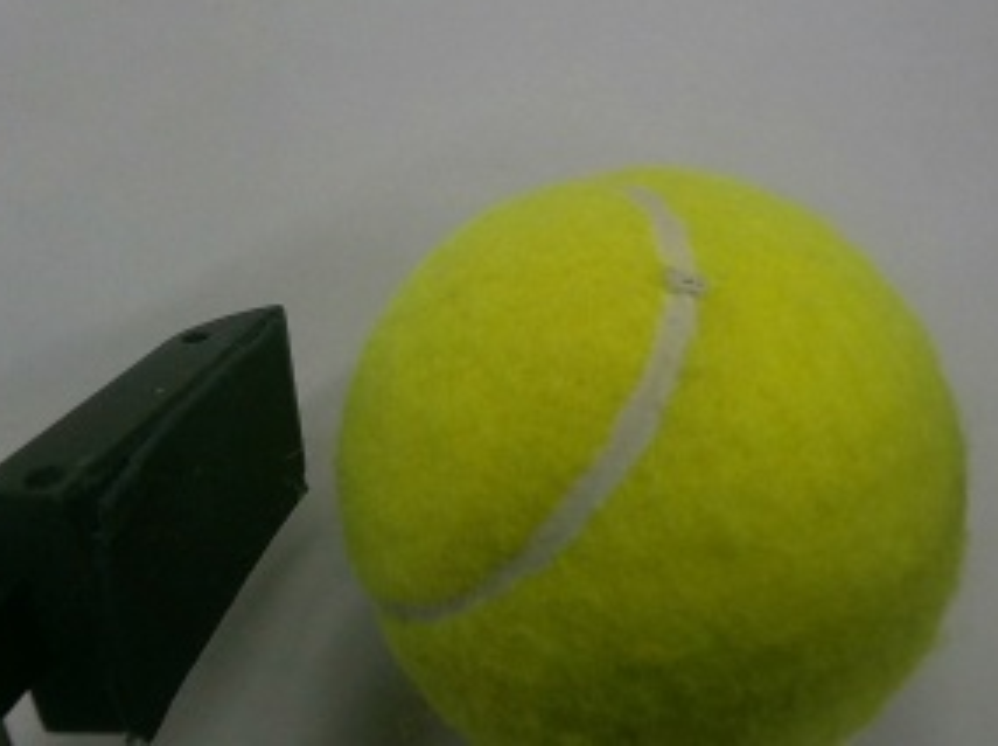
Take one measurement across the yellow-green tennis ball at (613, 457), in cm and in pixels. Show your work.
Real size ≈ 5.6 cm
Endpoints: (341, 457), (961, 457)
Size in pixels = 961 - 341 = 620 px
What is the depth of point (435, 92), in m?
0.136
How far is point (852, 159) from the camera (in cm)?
15.6
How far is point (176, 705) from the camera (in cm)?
9.8
